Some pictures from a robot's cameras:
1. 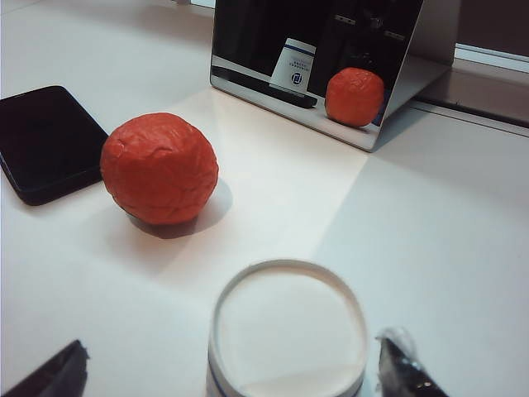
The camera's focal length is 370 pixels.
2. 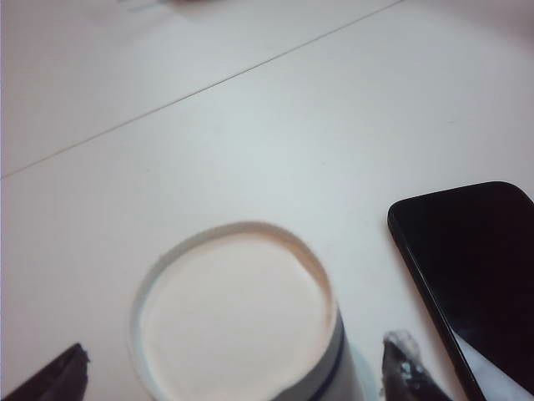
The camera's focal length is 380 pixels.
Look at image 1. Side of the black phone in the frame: left.
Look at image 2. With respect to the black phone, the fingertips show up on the left side of the frame.
